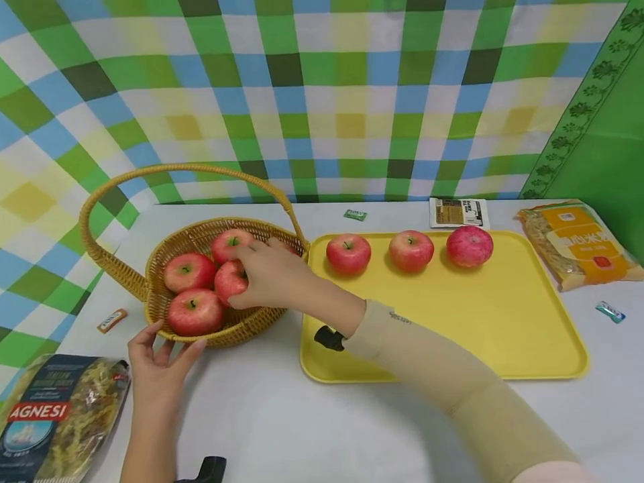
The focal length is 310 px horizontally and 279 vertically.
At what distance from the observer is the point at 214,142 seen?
643 mm

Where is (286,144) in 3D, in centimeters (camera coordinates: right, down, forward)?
(-6.9, -21.2, 62.9)

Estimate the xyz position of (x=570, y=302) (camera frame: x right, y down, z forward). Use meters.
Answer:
(0.428, 0.117, 0.508)

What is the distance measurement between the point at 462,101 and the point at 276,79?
0.313m

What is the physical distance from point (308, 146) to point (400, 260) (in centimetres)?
30.7

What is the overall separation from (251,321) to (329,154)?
38.6 centimetres

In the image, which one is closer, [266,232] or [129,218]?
[266,232]

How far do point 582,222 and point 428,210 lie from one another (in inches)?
11.49

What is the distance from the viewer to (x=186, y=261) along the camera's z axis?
54.6 centimetres

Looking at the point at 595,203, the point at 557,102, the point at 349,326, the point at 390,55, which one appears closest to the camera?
the point at 349,326

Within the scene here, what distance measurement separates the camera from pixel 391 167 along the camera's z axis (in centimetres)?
65.5

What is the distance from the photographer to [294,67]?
0.509m

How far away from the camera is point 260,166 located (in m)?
0.679

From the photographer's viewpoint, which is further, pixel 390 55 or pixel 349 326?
pixel 390 55

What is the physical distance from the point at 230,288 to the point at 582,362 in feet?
1.704

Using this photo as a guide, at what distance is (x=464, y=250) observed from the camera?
0.517 metres

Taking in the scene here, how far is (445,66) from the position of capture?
47.4 cm

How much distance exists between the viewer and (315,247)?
0.608 metres

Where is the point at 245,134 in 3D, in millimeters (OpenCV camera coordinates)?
(-145, -228, 620)

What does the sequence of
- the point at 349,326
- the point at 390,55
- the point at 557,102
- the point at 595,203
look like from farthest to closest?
the point at 595,203
the point at 557,102
the point at 390,55
the point at 349,326

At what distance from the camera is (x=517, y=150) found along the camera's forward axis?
2.017ft

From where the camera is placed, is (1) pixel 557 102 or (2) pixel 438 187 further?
(2) pixel 438 187

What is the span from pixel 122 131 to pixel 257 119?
0.823ft
